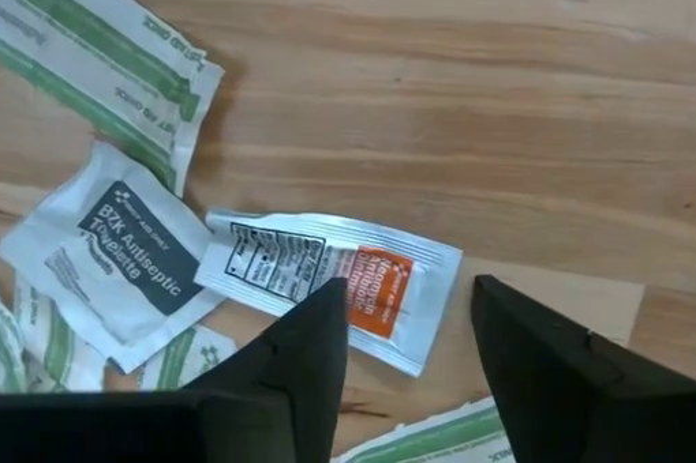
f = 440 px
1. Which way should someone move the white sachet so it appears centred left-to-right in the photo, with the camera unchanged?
Right.
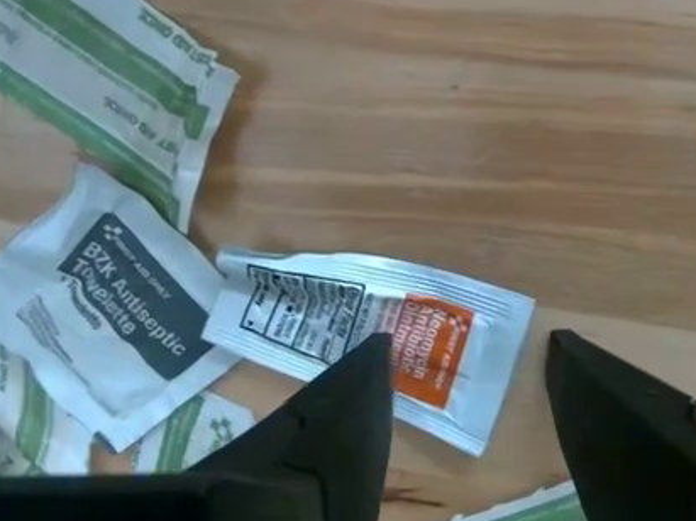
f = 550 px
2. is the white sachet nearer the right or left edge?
Left.
